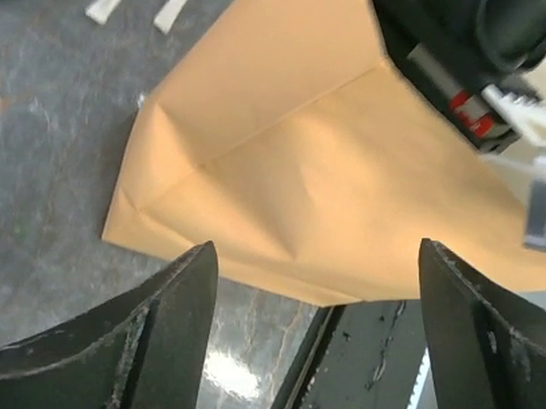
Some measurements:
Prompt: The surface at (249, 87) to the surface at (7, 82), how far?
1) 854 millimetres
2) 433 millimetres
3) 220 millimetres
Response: 3

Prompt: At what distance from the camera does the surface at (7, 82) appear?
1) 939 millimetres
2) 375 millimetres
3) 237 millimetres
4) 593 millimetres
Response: 2

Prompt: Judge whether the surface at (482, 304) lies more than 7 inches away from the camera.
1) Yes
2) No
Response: 2

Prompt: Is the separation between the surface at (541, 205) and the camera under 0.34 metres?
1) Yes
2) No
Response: 1

